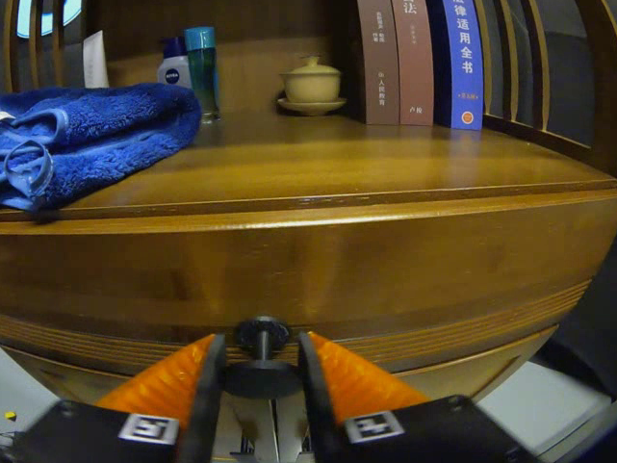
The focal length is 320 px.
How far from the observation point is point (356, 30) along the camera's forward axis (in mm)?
260

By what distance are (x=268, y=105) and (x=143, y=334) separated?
39.7cm

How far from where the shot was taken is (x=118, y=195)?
131 millimetres

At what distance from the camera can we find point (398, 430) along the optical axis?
0.06 m

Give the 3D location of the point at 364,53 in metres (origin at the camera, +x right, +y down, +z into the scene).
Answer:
(0.061, -0.194, 0.255)

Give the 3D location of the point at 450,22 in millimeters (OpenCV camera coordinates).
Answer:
(153, -227, 219)

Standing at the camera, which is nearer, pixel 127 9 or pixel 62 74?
pixel 62 74

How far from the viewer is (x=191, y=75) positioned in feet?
1.04

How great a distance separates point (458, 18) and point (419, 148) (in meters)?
0.19

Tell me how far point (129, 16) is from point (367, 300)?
0.52m

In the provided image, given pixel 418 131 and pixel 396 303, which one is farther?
pixel 418 131

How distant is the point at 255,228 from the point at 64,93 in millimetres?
240

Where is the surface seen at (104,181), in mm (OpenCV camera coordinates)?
(-107, -29, 140)

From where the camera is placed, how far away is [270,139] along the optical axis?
0.764 feet

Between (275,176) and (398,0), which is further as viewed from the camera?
(398,0)

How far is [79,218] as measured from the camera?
0.12 meters

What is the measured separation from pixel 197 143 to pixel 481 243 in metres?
0.21

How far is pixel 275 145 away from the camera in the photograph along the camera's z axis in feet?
0.69

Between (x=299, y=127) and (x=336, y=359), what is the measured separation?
0.24m

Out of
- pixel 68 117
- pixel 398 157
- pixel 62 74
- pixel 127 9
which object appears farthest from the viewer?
pixel 127 9

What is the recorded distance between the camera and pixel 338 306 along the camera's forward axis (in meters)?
0.13

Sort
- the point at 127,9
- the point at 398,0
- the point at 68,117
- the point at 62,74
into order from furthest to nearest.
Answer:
the point at 127,9 > the point at 62,74 > the point at 398,0 > the point at 68,117

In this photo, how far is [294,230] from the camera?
0.11 meters
